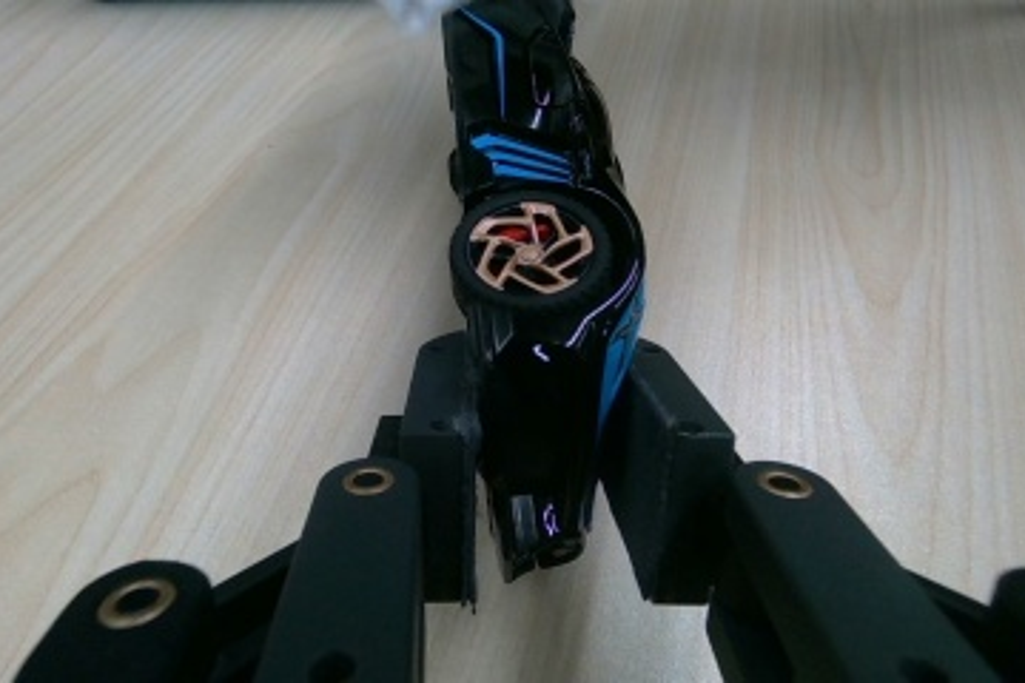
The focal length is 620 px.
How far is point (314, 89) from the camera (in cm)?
21.9
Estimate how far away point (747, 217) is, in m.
0.175
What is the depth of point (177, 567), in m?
0.060
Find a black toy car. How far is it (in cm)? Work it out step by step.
Location: (548, 237)
Opposite edges: (457, 291), (642, 285)
Size in pixels = √((642 - 457)² + (291 - 285)²) = 185 px
Physical size ≈ 2.2 cm
Distance from the camera = focal length × physical size / size in pixels = 620 × 2.2 / 185 = 7.4 cm
